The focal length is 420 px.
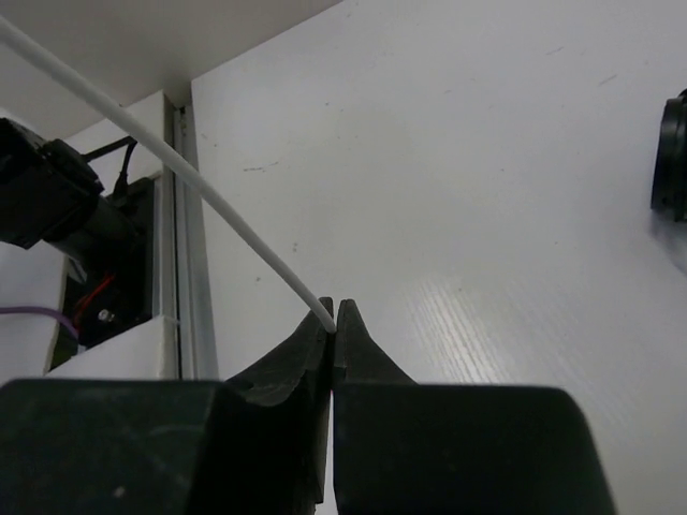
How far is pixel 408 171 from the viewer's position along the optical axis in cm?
36.3

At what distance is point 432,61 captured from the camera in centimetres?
44.0

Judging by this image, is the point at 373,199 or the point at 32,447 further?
the point at 373,199

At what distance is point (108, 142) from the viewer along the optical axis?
572 mm

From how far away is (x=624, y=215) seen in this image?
0.277 m

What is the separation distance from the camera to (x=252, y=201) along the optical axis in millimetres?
409

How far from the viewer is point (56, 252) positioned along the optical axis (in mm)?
468

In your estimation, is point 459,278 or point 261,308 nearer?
point 459,278

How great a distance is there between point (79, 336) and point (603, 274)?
42.2cm

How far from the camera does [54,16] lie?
50.6 cm

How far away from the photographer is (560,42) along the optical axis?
39.2cm

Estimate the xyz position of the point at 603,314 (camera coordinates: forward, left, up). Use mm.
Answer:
(247, -148, -36)

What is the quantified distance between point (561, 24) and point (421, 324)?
338mm

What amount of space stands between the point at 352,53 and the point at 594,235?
1.173 feet

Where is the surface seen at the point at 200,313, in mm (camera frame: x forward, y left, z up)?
(357, 130, -50)

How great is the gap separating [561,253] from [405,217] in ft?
0.385

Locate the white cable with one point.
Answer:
[273,259]

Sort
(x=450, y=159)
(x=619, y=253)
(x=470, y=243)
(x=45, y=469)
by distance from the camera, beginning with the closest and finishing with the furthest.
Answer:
1. (x=45, y=469)
2. (x=619, y=253)
3. (x=470, y=243)
4. (x=450, y=159)
